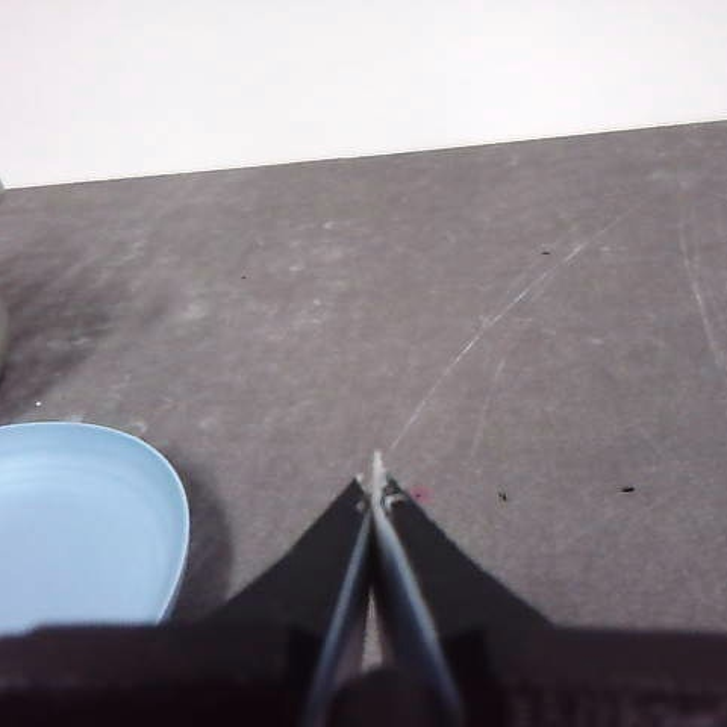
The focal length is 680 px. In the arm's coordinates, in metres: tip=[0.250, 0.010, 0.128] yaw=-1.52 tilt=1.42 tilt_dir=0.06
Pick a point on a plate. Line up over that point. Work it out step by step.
Plate: pixel (20, 532)
Spot straight below the gripper: below the picture
Error right in the picture ~ -0.164 m
Error up in the picture ~ 0.121 m
Picture right, in the arm's axes = (cos(yaw), sin(yaw)) = (cos(-1.52), sin(-1.52)) = (0.051, -0.999)
Picture up, in the arm's axes = (-sin(yaw), cos(yaw)) = (0.999, 0.051)
Move = error right * picture right + error up * picture up = -0.164 * (0.051, -0.999) + 0.121 * (0.999, 0.051) = (0.113, 0.170) m
Target = tip + move = (0.250, 0.010) + (0.113, 0.170) = (0.363, 0.180) m
Length of the move = sqrt(0.113**2 + 0.170**2) = 0.204 m
Lined up before the move (within 0.02 m)? 0.204 >= 0.02, so no
